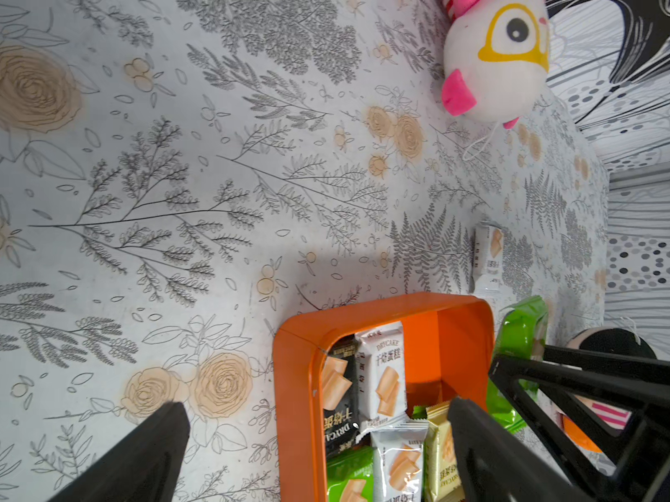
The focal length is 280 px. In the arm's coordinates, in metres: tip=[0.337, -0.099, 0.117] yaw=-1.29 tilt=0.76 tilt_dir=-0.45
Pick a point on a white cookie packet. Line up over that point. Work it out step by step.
White cookie packet: at (488, 257)
Spot straight below the gripper: (225, 345)
Offset right in the image ≈ 0.290 m
Offset up in the image ≈ 0.060 m
Image right, in the arm's axes = (cos(yaw), sin(yaw)) = (cos(-1.29), sin(-1.29)) = (0.277, -0.961)
Image up, in the arm's axes = (-sin(yaw), cos(yaw)) = (0.961, 0.277)
Move = offset right * image right + offset up * image up = 0.290 * (0.277, -0.961) + 0.060 * (0.961, 0.277) = (0.138, -0.262) m
Target = tip + move = (0.337, -0.099) + (0.138, -0.262) = (0.475, -0.361) m
Length of the move = sqrt(0.138^2 + (-0.262)^2) = 0.296 m
Already lined up (within 0.02 m)? 0.296 >= 0.02, so no
